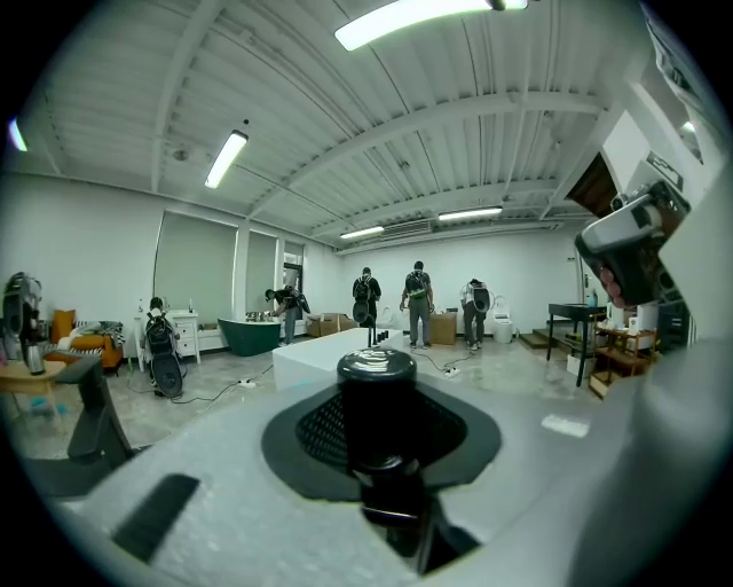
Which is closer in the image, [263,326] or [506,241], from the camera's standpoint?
[263,326]

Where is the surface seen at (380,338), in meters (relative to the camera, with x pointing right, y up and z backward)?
(0.106, -0.524, -1.801)

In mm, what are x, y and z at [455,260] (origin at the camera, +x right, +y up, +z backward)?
(2160, 742, -4143)

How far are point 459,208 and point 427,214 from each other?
741 millimetres

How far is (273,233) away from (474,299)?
4697 millimetres

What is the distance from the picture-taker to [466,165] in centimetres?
206.5

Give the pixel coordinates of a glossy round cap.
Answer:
[377,367]

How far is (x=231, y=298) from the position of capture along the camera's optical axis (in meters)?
3.055

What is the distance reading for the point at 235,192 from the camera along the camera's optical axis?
2.416m

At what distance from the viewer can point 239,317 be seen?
309.8 centimetres

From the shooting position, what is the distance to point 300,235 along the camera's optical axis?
14.982 ft

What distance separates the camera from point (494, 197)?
107.08 inches

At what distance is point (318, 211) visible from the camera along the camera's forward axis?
11.680ft

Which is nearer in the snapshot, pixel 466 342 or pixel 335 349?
pixel 335 349

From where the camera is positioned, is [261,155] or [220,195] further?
[220,195]

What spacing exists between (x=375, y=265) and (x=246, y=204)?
3692 millimetres

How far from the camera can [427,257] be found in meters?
4.480

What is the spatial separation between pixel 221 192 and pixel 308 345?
3188 mm
